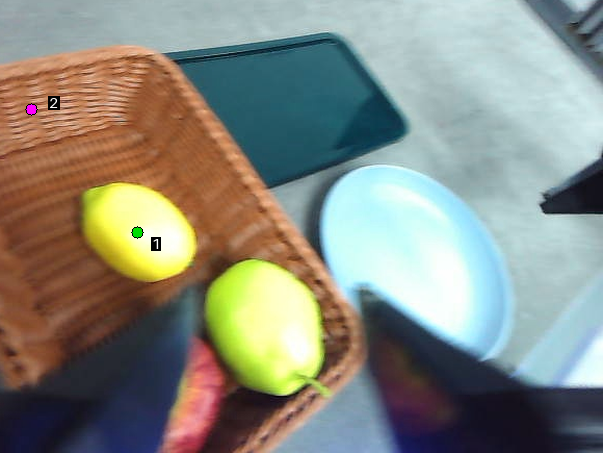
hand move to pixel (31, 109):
left by 17.8 cm, up by 1.5 cm, forward by 23.1 cm
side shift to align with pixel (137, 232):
left by 8.9 cm
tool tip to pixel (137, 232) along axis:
15.8 cm
